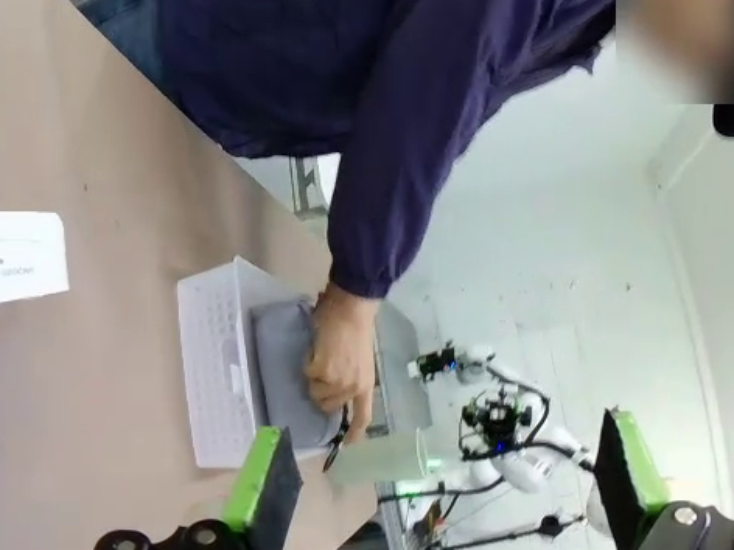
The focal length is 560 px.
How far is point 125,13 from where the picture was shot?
602 millimetres

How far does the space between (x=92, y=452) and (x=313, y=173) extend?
1370mm

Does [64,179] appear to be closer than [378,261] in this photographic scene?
Yes

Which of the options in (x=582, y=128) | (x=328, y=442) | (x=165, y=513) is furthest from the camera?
(x=582, y=128)

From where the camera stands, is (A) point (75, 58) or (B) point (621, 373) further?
(B) point (621, 373)

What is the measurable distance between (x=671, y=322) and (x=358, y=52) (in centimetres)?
296.0

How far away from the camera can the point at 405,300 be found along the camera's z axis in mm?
3410

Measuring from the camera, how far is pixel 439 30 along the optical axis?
50.6 centimetres

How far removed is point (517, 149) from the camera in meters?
3.087

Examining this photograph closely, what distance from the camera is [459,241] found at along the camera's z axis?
11.078 feet

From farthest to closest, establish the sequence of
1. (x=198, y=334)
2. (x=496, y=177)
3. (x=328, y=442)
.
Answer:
(x=496, y=177), (x=328, y=442), (x=198, y=334)

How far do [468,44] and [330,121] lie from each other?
25.7 centimetres

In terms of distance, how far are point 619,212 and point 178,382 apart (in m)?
3.160

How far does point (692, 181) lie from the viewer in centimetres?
267.2

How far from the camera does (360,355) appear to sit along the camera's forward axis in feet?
2.104

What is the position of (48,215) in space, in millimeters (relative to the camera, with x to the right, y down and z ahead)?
(-188, -34, 295)

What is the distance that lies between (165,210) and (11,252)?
321mm

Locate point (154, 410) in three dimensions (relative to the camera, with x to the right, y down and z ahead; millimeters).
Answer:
(-192, 123, 475)

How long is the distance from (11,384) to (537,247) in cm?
319.0

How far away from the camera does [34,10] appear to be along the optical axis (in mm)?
375

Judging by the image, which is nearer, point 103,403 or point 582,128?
point 103,403

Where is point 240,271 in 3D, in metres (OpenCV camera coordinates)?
(-0.134, -0.004, 0.584)

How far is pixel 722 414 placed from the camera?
8.714 ft
